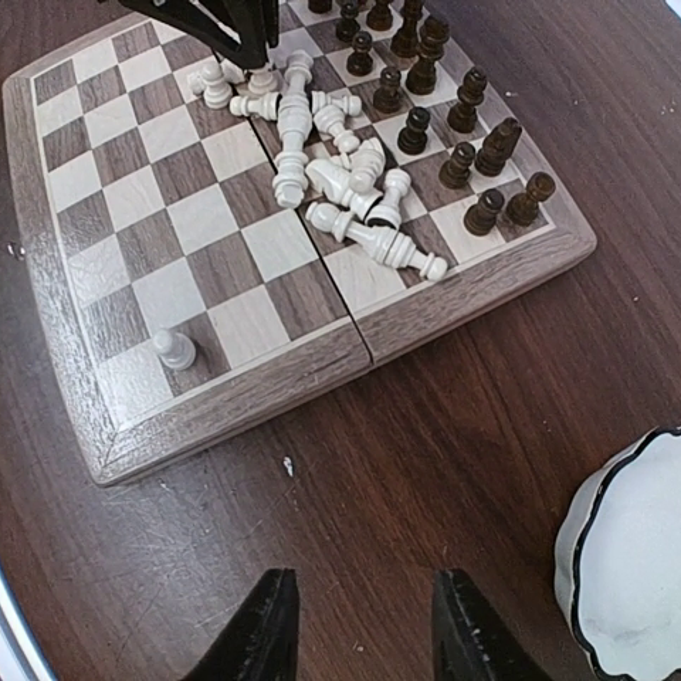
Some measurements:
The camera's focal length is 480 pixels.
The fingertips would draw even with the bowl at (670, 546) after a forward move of 0.09 metres.
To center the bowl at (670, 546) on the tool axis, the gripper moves 0.18 metres right and 0.11 metres down.
